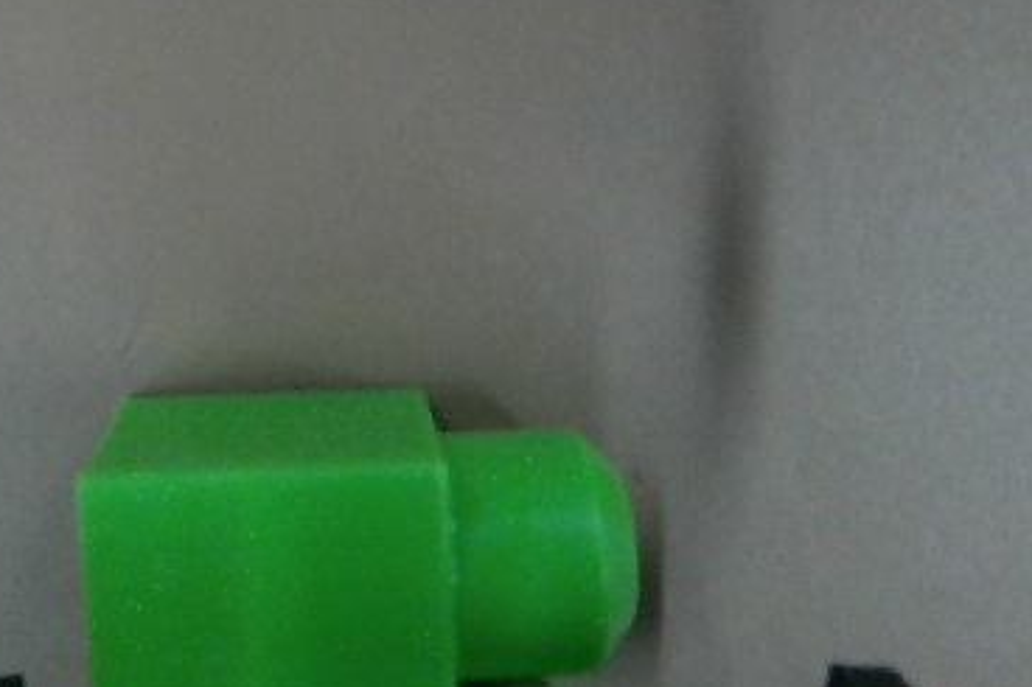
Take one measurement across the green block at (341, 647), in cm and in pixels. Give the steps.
Physical size: about 5.5 cm
Endpoints: (93, 647), (609, 647)
Apparent size = 609 - 93 = 516 px
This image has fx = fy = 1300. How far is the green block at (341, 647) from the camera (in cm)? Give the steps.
Depth = focal length * physical size / apparent size = 1300 * 5.5 / 516 = 13.9 cm
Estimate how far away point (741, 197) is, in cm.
15.8
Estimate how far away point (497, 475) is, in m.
0.140
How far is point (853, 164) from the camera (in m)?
0.158
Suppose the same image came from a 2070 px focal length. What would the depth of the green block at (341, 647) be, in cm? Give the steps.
Depth = focal length * physical size / apparent size = 2070 * 5.5 / 516 = 22.1 cm
